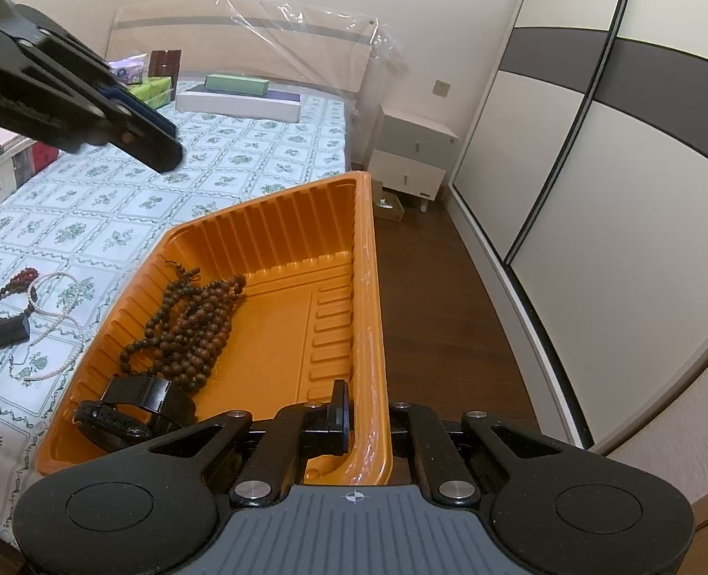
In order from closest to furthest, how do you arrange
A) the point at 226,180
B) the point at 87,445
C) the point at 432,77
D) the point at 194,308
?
the point at 87,445
the point at 194,308
the point at 226,180
the point at 432,77

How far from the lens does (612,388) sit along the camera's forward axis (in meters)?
0.747

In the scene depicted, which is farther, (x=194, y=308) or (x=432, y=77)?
(x=432, y=77)

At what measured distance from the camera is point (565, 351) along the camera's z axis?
0.974 metres

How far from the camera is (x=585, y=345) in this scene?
0.890m

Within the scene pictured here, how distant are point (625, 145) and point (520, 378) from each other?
2.872ft

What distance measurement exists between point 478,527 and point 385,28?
2037 millimetres

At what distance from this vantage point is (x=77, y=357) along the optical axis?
0.224 m

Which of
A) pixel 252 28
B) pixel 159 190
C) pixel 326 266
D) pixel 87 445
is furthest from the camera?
pixel 252 28

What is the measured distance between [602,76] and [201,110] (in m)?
1.334

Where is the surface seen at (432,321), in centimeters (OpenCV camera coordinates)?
(28.0, 12.0, 121.4)

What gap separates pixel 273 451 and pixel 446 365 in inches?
42.00

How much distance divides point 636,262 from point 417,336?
74.7 centimetres

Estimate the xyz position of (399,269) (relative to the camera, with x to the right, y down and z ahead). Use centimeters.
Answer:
(18.3, -7.2, 140.5)

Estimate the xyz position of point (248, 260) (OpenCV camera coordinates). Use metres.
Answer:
(-0.101, -0.027, 0.322)

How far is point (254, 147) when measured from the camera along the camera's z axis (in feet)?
2.162

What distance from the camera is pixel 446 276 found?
4.778 ft

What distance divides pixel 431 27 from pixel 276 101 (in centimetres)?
129.1

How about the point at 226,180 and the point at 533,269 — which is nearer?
the point at 226,180

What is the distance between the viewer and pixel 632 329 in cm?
71.9

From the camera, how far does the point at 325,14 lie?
1400 mm

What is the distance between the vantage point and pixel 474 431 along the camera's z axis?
77 mm

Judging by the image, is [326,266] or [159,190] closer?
[326,266]
